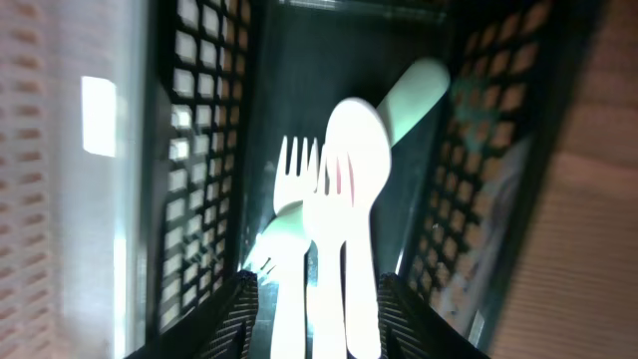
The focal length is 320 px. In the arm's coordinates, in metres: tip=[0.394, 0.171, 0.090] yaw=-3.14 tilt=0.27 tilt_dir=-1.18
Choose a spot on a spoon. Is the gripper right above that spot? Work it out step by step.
Spoon: at (355, 133)
Going straight down, the gripper lands at: (330, 222)
Error right in the image ~ 0.011 m
Error up in the image ~ 0.044 m
Image right, in the arm's axes = (cos(yaw), sin(yaw)) = (cos(-3.14), sin(-3.14)) = (-1.000, -0.002)
Image up, in the arm's axes = (-sin(yaw), cos(yaw)) = (0.002, -1.000)
Move = error right * image right + error up * image up = 0.011 * (-1.000, -0.002) + 0.044 * (0.002, -1.000) = (-0.011, -0.044) m
Goal = tip + move = (0.394, 0.171) + (-0.011, -0.044) = (0.383, 0.127) m
Distance to move = sqrt((-0.011)**2 + (-0.044)**2) = 0.045 m
Lined up (within 0.02 m)? 0.045 >= 0.02, so no
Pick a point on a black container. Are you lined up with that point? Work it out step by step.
Black container: at (275, 58)
Going straight down, the gripper lands at: (330, 222)
Error right in the image ~ -0.032 m
Error up in the image ~ 0.082 m
Image right, in the arm's axes = (cos(yaw), sin(yaw)) = (cos(-3.14), sin(-3.14)) = (-1.000, -0.002)
Image up, in the arm's axes = (-sin(yaw), cos(yaw)) = (0.002, -1.000)
Move = error right * image right + error up * image up = -0.032 * (-1.000, -0.002) + 0.082 * (0.002, -1.000) = (0.032, -0.082) m
Goal = tip + move = (0.394, 0.171) + (0.032, -0.082) = (0.426, 0.089) m
Distance to move = sqrt(0.032**2 + (-0.082)**2) = 0.088 m
Lined up (within 0.02 m)? 0.088 >= 0.02, so no
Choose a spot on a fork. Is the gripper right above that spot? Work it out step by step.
Fork: at (324, 235)
Going straight down, the gripper lands at: (330, 222)
Error right in the image ~ -0.003 m
Error up in the image ~ -0.008 m
Image right, in the arm's axes = (cos(yaw), sin(yaw)) = (cos(-3.14), sin(-3.14)) = (-1.000, -0.002)
Image up, in the arm's axes = (-sin(yaw), cos(yaw)) = (0.002, -1.000)
Move = error right * image right + error up * image up = -0.003 * (-1.000, -0.002) + (-0.008) * (0.002, -1.000) = (0.003, 0.008) m
Goal = tip + move = (0.394, 0.171) + (0.003, 0.008) = (0.397, 0.179) m
Distance to move = sqrt(0.003**2 + 0.008**2) = 0.009 m
Lined up (within 0.02 m)? 0.009 < 0.02, so yes
